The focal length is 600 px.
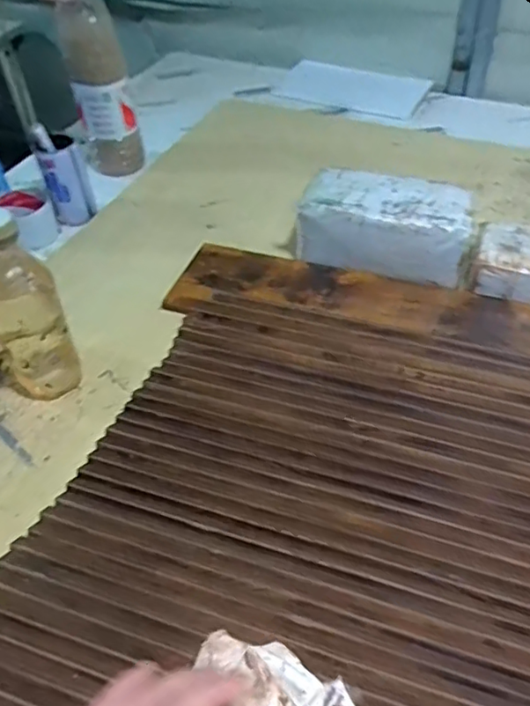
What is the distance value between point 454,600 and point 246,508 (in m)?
0.192

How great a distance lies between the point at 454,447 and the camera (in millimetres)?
566

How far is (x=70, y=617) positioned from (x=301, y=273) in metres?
0.511

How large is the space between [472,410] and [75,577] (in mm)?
405

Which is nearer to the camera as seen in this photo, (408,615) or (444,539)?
(408,615)

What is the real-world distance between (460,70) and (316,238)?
617 millimetres

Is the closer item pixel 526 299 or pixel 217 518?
pixel 217 518

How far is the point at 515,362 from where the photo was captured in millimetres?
652

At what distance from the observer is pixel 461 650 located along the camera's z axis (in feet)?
1.393

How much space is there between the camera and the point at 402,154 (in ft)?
3.427

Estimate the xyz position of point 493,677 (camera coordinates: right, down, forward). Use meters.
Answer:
(0.166, 0.236, 0.408)

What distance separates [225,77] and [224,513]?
105.4cm

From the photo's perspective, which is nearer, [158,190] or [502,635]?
[502,635]

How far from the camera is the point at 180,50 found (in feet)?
4.757

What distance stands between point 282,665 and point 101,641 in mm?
145

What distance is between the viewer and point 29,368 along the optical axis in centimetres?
64.7

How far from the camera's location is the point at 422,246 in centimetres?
74.6

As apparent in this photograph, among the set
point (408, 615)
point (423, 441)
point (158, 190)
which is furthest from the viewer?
point (158, 190)

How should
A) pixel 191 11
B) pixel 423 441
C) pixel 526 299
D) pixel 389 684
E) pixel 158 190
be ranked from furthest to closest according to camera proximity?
1. pixel 191 11
2. pixel 158 190
3. pixel 526 299
4. pixel 423 441
5. pixel 389 684

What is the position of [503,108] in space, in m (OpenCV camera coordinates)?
(0.446, -0.452, 1.158)

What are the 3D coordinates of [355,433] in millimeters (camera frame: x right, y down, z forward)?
(89, 80, 580)

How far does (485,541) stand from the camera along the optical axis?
1.609 ft

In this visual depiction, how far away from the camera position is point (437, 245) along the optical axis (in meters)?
0.736
